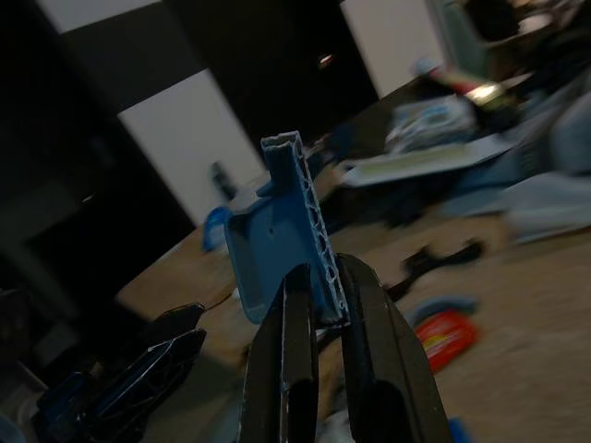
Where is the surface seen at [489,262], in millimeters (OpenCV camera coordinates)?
(144, 35, 276)

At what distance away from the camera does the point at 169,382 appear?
8.20 inches

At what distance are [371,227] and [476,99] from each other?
198 millimetres

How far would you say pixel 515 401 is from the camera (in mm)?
187

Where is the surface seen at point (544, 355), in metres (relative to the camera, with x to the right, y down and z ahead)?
(0.133, 0.075, 0.199)

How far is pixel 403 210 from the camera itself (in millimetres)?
387

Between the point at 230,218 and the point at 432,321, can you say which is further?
the point at 432,321

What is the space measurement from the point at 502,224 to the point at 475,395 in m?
0.15

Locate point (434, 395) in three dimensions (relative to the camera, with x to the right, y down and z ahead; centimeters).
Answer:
(2.5, 3.2, 6.6)

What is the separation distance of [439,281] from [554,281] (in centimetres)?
7.3

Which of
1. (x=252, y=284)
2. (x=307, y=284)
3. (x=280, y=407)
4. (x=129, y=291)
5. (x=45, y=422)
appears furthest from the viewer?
(x=129, y=291)

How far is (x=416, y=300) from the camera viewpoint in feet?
0.92

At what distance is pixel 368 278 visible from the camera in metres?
0.09

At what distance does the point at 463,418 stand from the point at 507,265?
4.68 inches

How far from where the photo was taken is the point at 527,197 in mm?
271

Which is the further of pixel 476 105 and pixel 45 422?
pixel 476 105

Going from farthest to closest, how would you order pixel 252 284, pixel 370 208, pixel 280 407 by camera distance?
pixel 370 208 > pixel 252 284 > pixel 280 407

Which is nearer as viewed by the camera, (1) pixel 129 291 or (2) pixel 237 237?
(2) pixel 237 237

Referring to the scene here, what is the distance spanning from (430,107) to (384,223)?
165 millimetres

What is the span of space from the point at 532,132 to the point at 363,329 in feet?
1.03

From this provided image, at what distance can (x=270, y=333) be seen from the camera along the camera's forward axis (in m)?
0.08

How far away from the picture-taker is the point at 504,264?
10.52 inches

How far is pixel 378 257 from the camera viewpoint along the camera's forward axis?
0.35 metres
